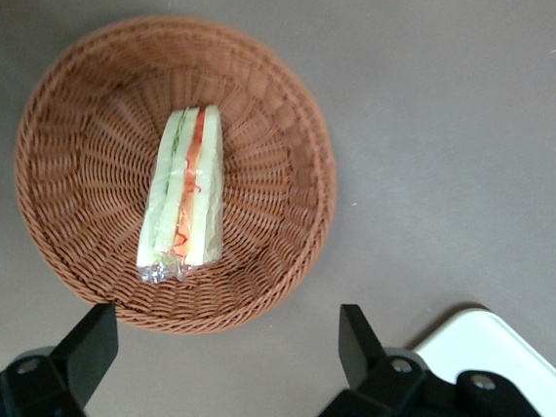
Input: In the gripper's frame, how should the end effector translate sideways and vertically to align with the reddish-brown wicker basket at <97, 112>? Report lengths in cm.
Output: Left: 15 cm / up: 9 cm
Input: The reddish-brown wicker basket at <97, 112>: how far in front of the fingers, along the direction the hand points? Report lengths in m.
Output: 0.23 m
